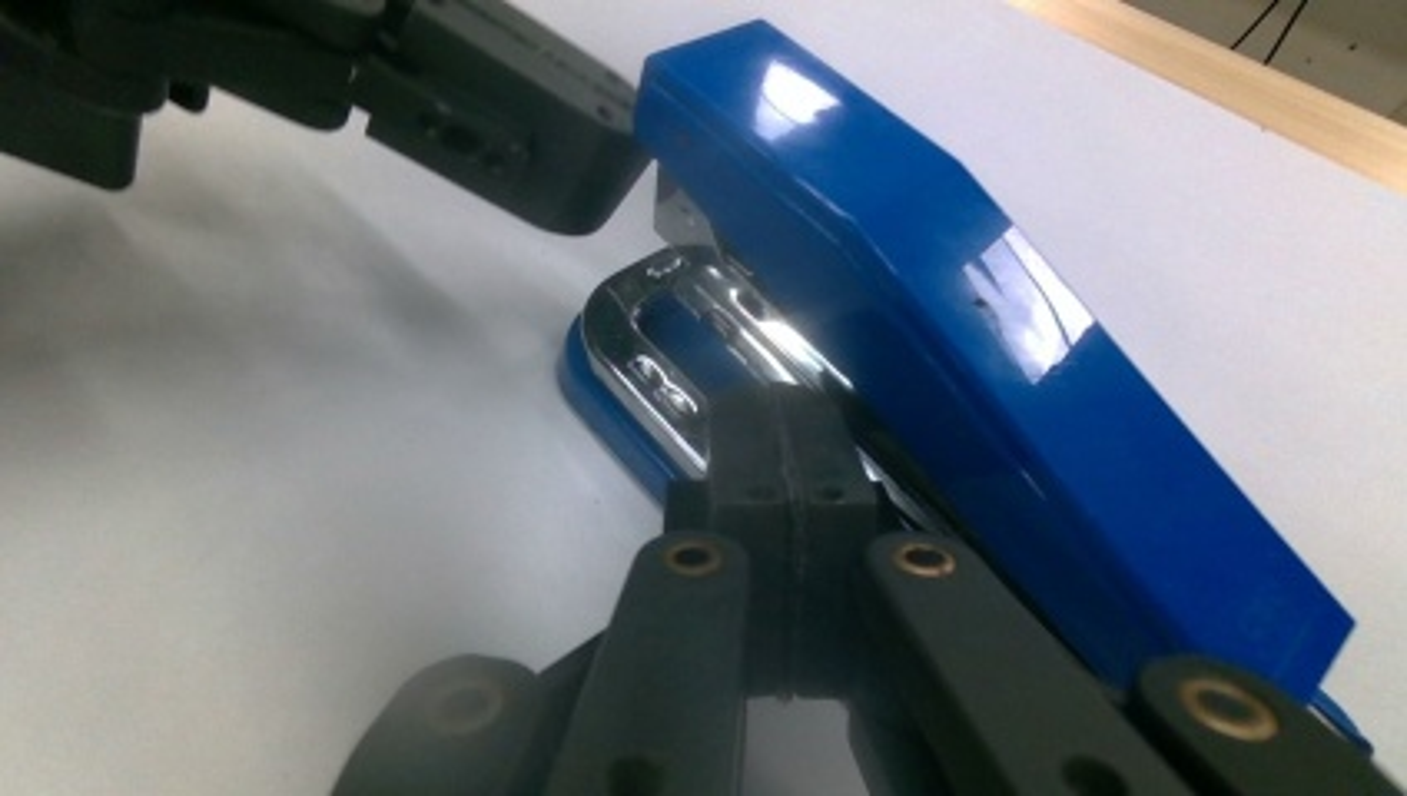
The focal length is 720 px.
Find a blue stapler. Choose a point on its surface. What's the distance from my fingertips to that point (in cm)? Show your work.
Where the fingertips would meet: at (759, 439), depth ≈ 11.2 cm
Blue stapler: at (847, 280), depth ≈ 8.7 cm
Ahead = object depth − fingertip depth = 8.7 − 11.2 = -2.5 cm
Right of the fingertips ≈ 0.9 cm
Down from the fingertips ≈ -2.1 cm
Straight-line distance = √(ahead² + right² + down²) = √((-2.5)² + 0.9² + (-2.1)²) = 3.4 cm
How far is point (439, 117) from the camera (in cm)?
10.1
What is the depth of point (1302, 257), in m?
0.178
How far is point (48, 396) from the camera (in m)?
0.125
